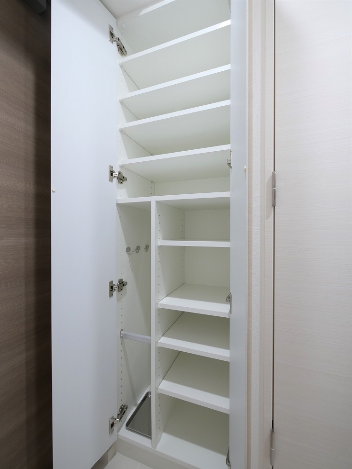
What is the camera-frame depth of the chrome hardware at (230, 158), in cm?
66.8
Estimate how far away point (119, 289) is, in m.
0.82
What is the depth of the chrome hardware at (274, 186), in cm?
59.7
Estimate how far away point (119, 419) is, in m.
0.82
